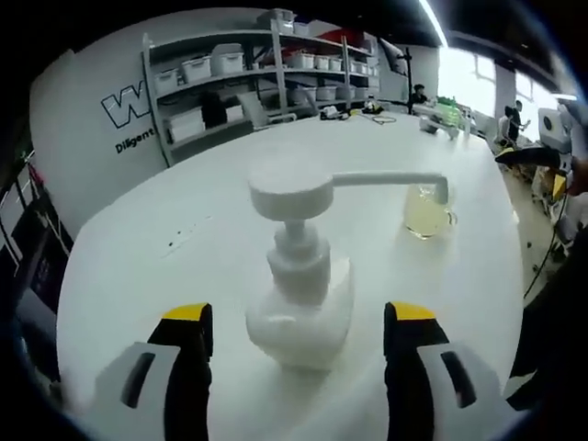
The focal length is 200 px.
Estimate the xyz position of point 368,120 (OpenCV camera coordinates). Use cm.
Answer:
(43.6, -61.3, 103.3)

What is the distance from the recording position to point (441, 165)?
0.500 meters

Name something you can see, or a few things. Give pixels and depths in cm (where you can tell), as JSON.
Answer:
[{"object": "worktop", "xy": [164, 276], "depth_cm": 27.1}, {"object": "wall lettering", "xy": [124, 115]}, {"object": "shelf", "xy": [220, 79]}]

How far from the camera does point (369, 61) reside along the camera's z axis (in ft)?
10.299

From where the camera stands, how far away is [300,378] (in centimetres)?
15.4

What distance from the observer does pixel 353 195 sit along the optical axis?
15.75 inches

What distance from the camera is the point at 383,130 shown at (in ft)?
2.707

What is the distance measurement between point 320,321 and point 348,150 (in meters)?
0.619

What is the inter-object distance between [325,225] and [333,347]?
253mm

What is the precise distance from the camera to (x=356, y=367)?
15.6 centimetres

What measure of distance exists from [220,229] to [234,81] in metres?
2.832

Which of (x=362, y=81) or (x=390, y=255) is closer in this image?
(x=390, y=255)

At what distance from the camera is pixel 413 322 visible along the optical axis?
0.242 feet

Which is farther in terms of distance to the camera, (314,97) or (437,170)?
(314,97)

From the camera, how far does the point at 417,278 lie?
0.746 ft

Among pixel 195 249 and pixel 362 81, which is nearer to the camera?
pixel 195 249

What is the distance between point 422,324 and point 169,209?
554 millimetres

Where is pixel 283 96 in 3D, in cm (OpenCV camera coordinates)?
(-18.6, -159.8, 213.9)
